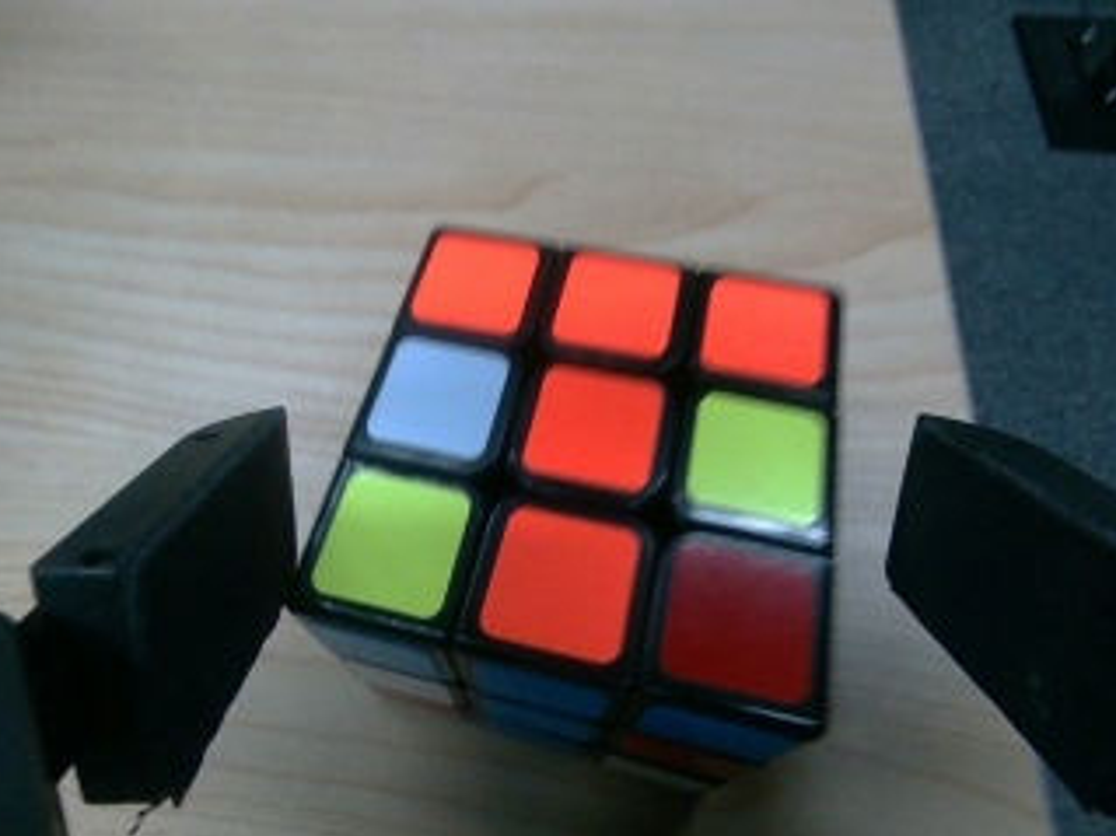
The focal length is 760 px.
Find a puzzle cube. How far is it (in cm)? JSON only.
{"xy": [564, 571], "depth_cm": 9.5}
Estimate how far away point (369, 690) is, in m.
0.13
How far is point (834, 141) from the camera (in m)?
0.19
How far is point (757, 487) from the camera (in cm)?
10.0
